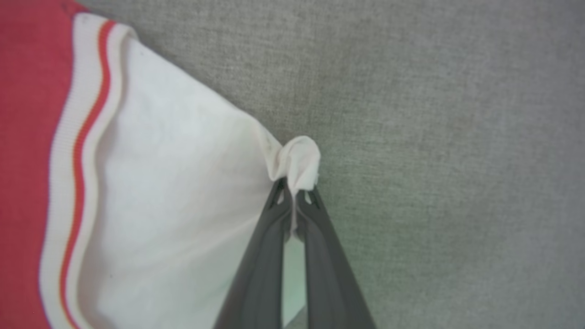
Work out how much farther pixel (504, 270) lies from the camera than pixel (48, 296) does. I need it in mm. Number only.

29

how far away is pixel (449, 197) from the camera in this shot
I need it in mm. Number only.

107

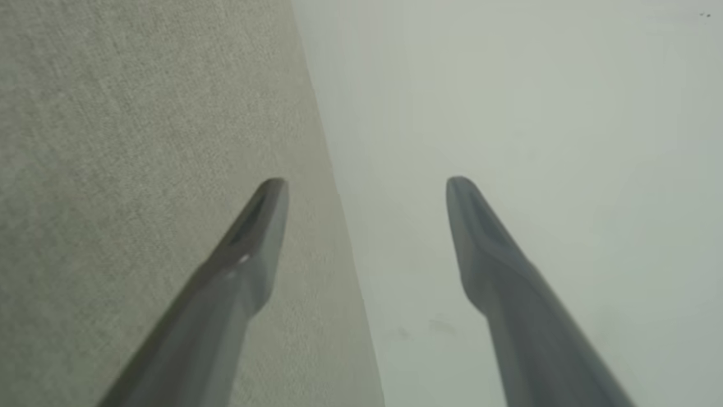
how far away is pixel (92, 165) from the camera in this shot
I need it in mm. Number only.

149

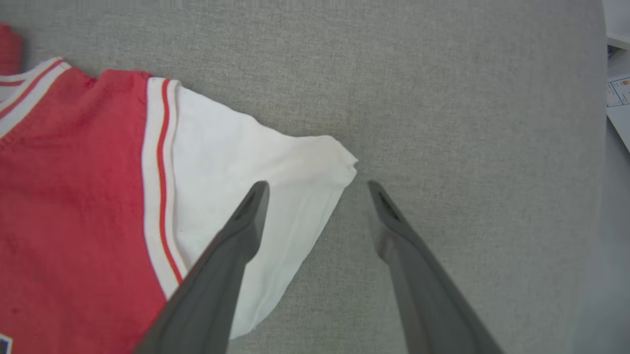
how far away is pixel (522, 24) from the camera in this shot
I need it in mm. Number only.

187

